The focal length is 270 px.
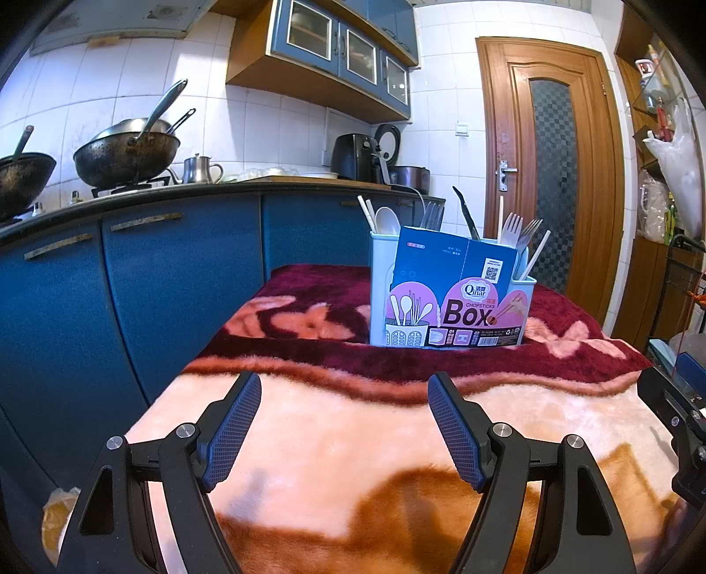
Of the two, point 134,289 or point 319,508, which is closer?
point 319,508

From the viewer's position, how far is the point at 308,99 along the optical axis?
1.11m

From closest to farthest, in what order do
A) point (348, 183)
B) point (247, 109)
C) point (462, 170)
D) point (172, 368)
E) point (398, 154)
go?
point (172, 368) < point (348, 183) < point (247, 109) < point (462, 170) < point (398, 154)

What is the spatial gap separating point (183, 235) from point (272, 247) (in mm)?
241

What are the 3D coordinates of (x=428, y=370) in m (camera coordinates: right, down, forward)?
(0.072, 0.060, 0.227)

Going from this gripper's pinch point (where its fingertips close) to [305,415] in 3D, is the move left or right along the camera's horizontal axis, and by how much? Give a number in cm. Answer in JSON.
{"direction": "left", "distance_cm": 2.9}

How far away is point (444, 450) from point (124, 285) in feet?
1.81

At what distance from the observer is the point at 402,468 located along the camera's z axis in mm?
137

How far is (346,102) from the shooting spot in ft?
3.83

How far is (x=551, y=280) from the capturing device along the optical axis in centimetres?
121.0

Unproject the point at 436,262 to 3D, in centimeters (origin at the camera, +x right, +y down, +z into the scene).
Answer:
(8.2, -3.6, 23.7)

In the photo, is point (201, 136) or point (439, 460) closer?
point (439, 460)

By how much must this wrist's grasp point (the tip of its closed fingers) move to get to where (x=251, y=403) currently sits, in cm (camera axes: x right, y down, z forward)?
(-3.9, 0.7, -2.8)

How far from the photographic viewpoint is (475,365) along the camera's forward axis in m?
0.23

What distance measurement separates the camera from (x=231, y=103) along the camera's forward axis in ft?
2.80

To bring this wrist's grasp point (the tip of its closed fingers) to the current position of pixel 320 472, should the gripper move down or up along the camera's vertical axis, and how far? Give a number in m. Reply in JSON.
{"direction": "down", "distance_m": 0.063}

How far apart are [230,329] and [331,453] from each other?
0.761ft

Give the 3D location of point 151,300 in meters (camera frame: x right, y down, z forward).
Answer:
(-0.388, -0.004, 0.439)

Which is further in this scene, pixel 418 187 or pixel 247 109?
pixel 418 187

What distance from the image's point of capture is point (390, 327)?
0.27m

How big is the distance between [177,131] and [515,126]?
163.0 centimetres

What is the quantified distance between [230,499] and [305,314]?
25.2 centimetres

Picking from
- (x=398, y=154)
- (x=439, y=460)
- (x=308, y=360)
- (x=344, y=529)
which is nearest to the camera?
(x=344, y=529)

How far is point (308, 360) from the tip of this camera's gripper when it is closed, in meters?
0.12

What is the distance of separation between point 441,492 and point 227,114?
4.214 ft

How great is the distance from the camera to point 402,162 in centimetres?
156.3

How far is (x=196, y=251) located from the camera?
500 mm
